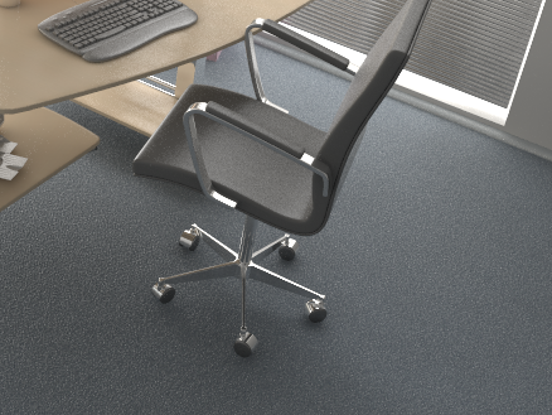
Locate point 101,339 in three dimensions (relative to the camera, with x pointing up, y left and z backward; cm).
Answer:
(-38, 50, -320)

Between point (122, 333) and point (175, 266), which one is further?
point (175, 266)

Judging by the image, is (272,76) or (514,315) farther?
(272,76)

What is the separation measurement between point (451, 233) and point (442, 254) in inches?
5.1

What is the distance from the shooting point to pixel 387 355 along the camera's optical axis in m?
3.36

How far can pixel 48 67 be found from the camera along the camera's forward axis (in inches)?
116

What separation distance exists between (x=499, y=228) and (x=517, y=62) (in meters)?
0.77

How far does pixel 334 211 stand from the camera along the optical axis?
154 inches

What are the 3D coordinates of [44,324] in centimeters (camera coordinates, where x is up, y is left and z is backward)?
(-34, 67, -321)

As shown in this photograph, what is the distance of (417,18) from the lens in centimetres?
281

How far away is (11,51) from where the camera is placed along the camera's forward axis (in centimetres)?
300

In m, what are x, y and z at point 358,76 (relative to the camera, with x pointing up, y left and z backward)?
(0.35, -0.22, -3.02)

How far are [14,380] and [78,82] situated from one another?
0.83m

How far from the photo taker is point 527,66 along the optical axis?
432 cm

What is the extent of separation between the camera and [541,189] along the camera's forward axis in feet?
13.9

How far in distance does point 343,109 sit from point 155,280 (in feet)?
3.08

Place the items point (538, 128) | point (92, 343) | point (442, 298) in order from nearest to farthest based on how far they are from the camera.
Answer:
point (92, 343), point (442, 298), point (538, 128)

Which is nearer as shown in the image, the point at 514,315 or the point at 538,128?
the point at 514,315

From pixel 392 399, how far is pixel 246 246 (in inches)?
23.9

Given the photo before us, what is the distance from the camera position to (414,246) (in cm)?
382

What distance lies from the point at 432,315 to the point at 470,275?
0.27 metres

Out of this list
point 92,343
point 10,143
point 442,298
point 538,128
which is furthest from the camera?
point 538,128

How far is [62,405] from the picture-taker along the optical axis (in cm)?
298
